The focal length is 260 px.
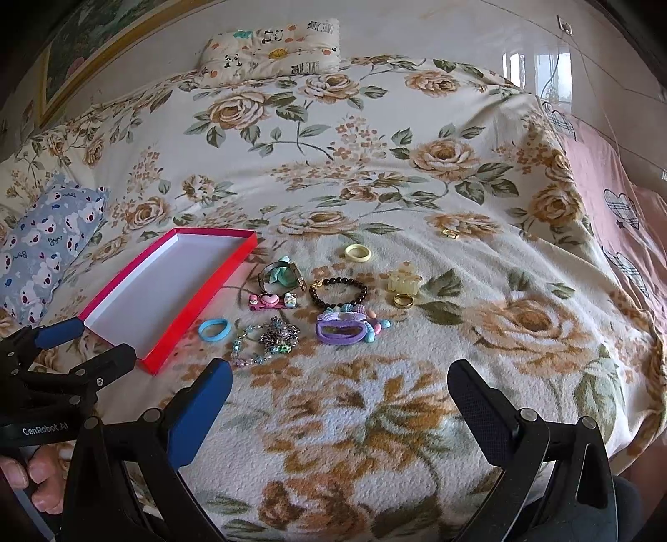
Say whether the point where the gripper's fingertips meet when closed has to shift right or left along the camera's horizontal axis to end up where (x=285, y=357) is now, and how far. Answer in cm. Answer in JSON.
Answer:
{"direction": "left", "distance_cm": 4.9}

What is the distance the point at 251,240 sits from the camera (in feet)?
1.295

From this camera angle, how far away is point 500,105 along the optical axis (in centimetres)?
47.9

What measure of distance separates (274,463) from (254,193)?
1.940 ft

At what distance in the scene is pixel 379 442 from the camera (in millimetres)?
155

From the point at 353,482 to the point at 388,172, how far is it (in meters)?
0.623

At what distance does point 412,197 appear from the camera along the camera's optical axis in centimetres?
51.6

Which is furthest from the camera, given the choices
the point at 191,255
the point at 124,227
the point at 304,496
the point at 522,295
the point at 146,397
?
the point at 124,227

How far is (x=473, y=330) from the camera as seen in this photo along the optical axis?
0.228 metres

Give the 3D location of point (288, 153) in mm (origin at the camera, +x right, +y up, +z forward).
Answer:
(-126, 335, 580)

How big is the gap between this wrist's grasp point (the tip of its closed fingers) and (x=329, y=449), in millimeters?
82

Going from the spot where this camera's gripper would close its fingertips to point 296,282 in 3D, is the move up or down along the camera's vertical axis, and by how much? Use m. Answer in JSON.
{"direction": "up", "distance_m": 0.040}

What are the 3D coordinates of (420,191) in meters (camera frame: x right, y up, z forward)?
(0.185, 0.212, 0.533)

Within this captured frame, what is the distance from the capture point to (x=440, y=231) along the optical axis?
0.400 meters

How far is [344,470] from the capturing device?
0.141m

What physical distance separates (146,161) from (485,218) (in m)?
0.888

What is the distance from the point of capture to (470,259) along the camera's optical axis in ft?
1.073

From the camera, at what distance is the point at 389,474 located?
13.6 cm

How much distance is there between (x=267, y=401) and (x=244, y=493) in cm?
7.9

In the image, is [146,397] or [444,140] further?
[444,140]

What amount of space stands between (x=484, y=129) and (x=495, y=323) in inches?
22.95

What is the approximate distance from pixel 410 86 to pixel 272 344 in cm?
70.2

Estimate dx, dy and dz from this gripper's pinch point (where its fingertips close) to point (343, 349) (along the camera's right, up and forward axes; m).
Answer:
(0.004, -0.021, 0.099)

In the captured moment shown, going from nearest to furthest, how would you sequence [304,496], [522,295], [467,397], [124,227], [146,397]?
[467,397]
[304,496]
[146,397]
[522,295]
[124,227]

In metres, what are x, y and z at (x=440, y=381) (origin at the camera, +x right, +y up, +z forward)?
(0.084, -0.079, 0.189)

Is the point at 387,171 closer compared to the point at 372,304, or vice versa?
the point at 372,304

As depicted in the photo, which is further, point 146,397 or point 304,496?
point 146,397
